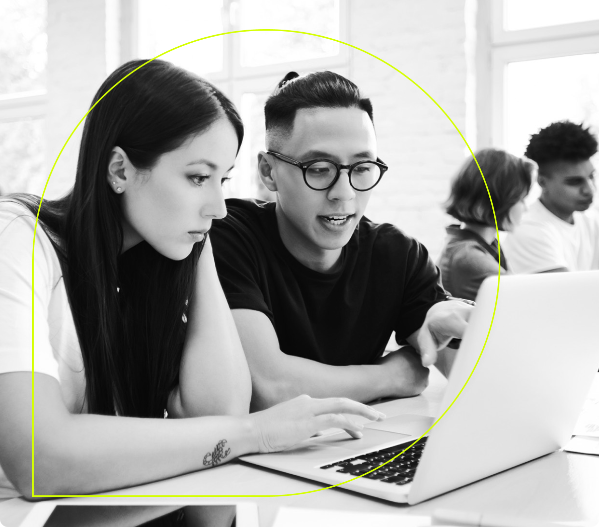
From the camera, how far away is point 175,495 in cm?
31

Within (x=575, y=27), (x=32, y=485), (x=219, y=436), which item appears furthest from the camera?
(x=575, y=27)

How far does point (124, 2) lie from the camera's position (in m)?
2.22

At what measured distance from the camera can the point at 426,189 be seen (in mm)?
497

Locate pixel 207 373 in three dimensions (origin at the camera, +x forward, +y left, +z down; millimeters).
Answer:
(422, 68, 81)

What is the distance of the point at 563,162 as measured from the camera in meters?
1.33

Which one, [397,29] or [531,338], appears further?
[397,29]

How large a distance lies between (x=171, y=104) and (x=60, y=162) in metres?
1.35

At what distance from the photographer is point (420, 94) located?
41.9 inches

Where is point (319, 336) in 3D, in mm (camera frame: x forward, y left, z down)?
(600, -21, 76)

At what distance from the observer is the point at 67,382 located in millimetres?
360

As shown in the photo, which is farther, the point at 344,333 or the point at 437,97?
the point at 437,97

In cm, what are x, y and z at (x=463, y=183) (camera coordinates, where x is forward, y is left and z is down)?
(45, -13, -6)

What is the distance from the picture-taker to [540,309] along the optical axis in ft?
0.95

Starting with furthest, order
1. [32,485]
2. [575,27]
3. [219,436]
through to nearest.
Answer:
[575,27] > [219,436] > [32,485]

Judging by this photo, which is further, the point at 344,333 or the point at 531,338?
the point at 344,333

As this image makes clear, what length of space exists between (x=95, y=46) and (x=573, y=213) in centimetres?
175

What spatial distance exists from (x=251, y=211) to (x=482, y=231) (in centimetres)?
25

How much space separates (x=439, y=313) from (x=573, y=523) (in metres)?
0.16

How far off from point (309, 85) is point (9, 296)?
1.03ft

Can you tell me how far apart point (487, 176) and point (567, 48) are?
140 cm

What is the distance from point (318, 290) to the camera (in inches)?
23.1

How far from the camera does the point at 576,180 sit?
4.37 feet
